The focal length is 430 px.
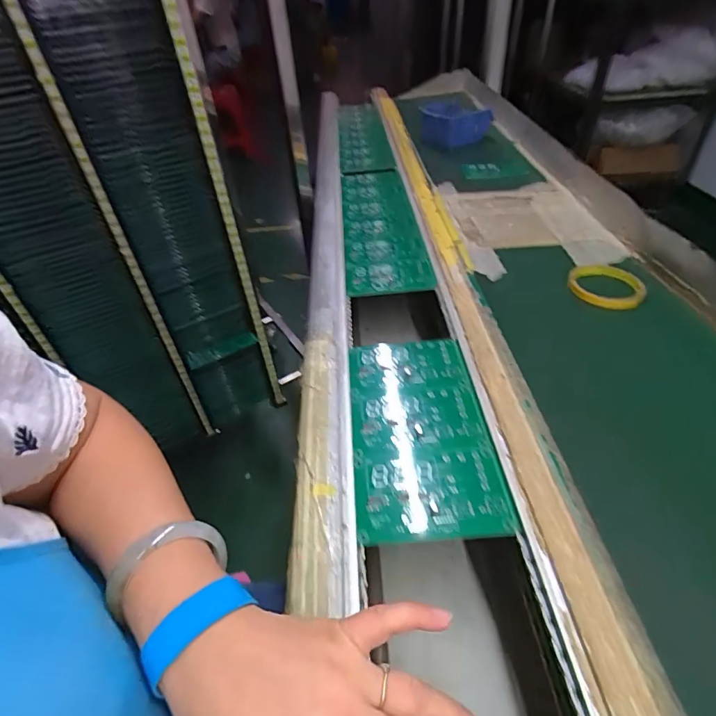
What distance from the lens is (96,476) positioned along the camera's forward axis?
0.307 m

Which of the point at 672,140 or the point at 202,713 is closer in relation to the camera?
the point at 202,713

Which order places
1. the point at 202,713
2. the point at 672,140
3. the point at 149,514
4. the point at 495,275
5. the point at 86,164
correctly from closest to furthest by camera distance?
the point at 202,713 < the point at 149,514 < the point at 495,275 < the point at 86,164 < the point at 672,140

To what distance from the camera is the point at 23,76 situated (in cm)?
65.8

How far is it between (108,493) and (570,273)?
54.5 cm

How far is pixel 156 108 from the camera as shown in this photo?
2.502ft

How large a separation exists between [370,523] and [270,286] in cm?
207.6

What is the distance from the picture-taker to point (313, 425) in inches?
15.64

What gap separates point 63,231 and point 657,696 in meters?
0.936

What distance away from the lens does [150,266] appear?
2.658 ft

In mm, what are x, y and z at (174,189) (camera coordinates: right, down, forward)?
(-333, -306, 778)

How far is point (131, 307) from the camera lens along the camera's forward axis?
0.841m

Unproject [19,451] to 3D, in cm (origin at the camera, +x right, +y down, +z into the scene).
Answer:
(-18.5, 5.1, 23.4)

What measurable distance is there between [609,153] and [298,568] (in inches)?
103.63

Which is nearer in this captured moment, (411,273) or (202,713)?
(202,713)

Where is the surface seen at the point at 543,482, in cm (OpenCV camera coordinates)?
(14.5, 9.7, 33.5)

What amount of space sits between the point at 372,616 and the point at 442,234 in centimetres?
58.7

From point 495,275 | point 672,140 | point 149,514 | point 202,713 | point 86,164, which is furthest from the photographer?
point 672,140

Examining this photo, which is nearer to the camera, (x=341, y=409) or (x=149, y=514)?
(x=149, y=514)

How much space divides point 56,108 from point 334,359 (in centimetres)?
58.7

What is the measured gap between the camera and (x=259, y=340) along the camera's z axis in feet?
3.374

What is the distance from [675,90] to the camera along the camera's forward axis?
1.858 metres

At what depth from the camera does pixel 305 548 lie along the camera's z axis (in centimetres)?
31.3
